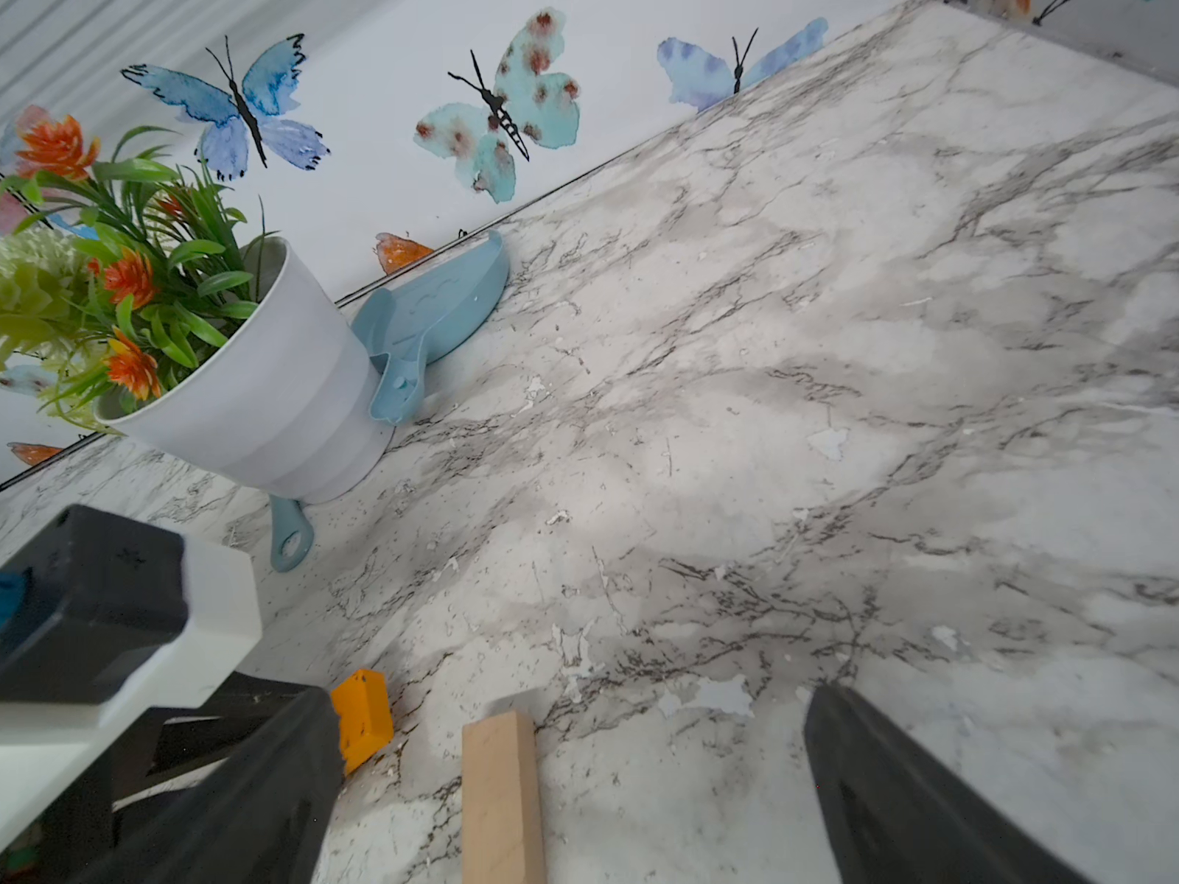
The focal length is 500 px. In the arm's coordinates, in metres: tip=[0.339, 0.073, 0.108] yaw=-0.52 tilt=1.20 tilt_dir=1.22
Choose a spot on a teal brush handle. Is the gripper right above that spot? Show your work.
Teal brush handle: pixel (289, 536)
Where the gripper would land: (682, 792)
Offset right in the image ≈ -0.236 m
Offset up in the image ≈ 0.139 m
Image right, in the arm's axes = (cos(yaw), sin(yaw)) = (cos(-0.52), sin(-0.52)) = (0.868, -0.497)
Image up, in the arm's axes = (-sin(yaw), cos(yaw)) = (0.497, 0.868)
Move = offset right × image right + offset up × image up = -0.236 × (0.868, -0.497) + 0.139 × (0.497, 0.868) = (-0.136, 0.238) m
Goal = tip + move = (0.339, 0.073) + (-0.136, 0.238) = (0.203, 0.311) m
Length of the move = √((-0.136)² + 0.238²) = 0.274 m
Lined up (within 0.02 m)? 0.274 ≥ 0.02, so no
